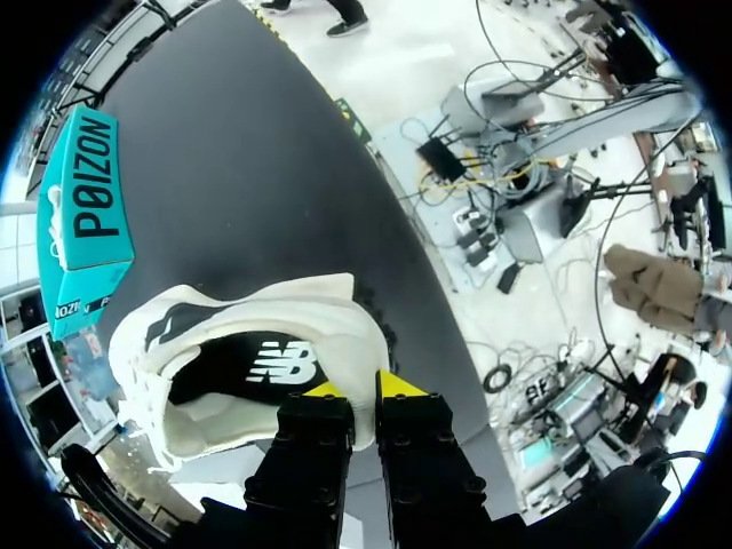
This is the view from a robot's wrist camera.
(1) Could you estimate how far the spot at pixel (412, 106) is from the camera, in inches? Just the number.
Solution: 36.6
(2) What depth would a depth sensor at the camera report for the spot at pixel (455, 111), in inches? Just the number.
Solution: 29.0
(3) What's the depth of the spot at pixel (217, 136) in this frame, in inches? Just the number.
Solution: 10.0
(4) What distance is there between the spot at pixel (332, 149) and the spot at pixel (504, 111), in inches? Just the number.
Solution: 32.9
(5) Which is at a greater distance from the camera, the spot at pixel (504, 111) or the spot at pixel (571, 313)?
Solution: spot at pixel (571, 313)
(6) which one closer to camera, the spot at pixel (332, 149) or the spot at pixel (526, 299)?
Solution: spot at pixel (332, 149)
